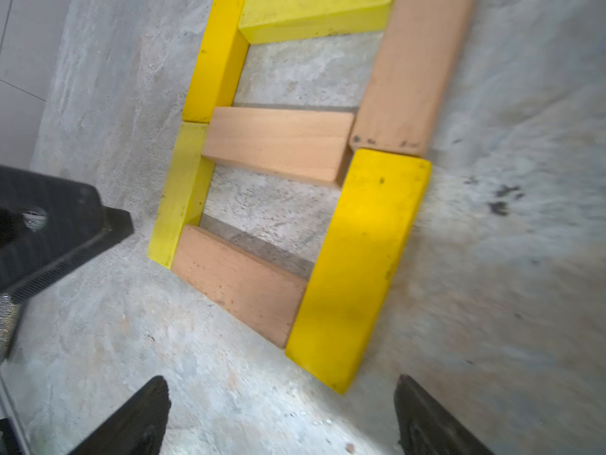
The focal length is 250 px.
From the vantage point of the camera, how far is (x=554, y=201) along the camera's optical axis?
0.096 meters

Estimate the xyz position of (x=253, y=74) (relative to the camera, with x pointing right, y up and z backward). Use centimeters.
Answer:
(-3.3, 9.1, -16.5)

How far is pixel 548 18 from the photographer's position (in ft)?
0.346

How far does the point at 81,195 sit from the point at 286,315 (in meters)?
0.090

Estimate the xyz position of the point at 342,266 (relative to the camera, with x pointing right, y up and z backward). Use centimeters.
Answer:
(1.6, -1.6, -11.0)

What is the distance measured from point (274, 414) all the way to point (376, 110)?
143 mm

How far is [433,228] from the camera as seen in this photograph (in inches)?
4.34

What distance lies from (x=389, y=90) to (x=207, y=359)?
16.5 cm

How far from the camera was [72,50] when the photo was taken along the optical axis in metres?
0.319

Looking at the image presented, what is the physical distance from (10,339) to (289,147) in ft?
1.390

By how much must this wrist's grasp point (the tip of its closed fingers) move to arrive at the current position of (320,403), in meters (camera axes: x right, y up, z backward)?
(0.017, -0.022, -0.026)

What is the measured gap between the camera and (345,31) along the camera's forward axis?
136mm

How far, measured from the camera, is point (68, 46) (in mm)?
329

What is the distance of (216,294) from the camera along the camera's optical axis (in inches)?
5.42

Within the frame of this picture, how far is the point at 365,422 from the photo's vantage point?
0.109 metres

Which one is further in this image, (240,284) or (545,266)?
(240,284)

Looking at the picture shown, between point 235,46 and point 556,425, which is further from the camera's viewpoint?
point 235,46

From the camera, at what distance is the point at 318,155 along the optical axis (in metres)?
0.122

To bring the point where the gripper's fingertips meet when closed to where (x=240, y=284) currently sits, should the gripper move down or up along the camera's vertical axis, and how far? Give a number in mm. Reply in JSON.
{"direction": "up", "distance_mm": 27}

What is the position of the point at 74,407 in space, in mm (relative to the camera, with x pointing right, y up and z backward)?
(-212, -155, -207)

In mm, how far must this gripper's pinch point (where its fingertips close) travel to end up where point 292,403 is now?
42

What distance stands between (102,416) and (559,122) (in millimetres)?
322

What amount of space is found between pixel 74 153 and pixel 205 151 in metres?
0.245

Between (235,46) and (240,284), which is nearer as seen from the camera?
(240,284)

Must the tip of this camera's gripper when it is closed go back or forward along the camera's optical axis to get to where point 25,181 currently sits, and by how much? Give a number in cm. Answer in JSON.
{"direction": "back", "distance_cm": 2.5}

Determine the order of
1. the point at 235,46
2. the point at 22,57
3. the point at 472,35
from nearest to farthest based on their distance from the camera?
1. the point at 472,35
2. the point at 235,46
3. the point at 22,57

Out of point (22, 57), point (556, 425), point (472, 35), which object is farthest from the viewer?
point (22, 57)
